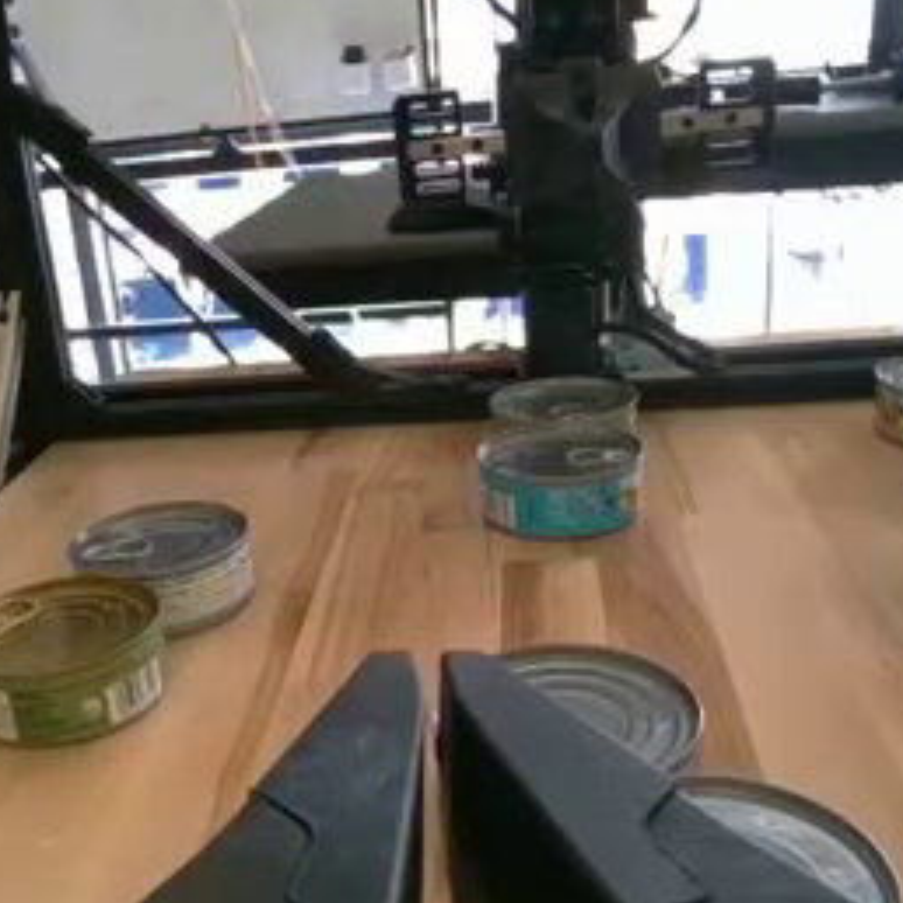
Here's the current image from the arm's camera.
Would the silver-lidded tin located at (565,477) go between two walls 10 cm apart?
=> yes
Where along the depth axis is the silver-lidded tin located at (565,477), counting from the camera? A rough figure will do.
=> approx. 56 cm
